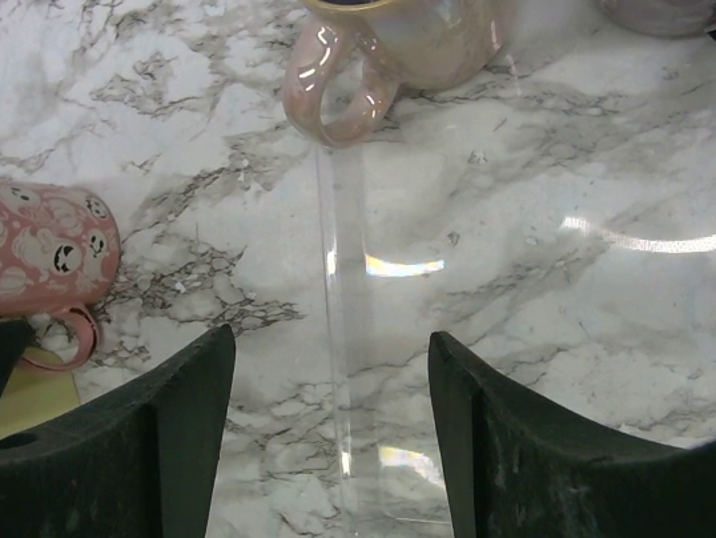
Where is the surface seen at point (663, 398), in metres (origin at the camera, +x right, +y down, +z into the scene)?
(0.154, 0.066, 0.263)

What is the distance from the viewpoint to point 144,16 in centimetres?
34.7

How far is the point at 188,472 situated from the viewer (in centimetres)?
10.7

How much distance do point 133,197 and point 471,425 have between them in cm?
32.8

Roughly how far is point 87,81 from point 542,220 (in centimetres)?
32.1

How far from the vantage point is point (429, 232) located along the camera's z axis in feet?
0.970

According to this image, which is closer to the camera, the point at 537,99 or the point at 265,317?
the point at 537,99

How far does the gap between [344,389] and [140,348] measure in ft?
0.505

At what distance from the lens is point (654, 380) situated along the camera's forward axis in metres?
0.264

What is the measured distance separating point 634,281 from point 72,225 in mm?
333

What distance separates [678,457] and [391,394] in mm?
275

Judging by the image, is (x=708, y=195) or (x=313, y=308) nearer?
(x=708, y=195)

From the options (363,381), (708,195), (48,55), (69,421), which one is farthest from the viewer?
(48,55)

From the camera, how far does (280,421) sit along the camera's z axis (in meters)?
0.333

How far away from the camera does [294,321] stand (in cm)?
32.5

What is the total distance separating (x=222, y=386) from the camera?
0.136m

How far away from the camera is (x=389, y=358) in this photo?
12.11 inches

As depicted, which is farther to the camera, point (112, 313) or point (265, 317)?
point (112, 313)

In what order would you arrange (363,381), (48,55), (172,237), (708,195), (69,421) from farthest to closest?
(48,55)
(172,237)
(363,381)
(708,195)
(69,421)

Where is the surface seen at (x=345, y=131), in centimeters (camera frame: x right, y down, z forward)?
(-0.6, -6.9, 26.3)

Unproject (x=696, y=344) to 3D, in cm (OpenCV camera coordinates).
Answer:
(16.7, 3.7, 25.7)

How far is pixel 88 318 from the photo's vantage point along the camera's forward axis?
0.372m

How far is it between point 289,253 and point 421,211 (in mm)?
86
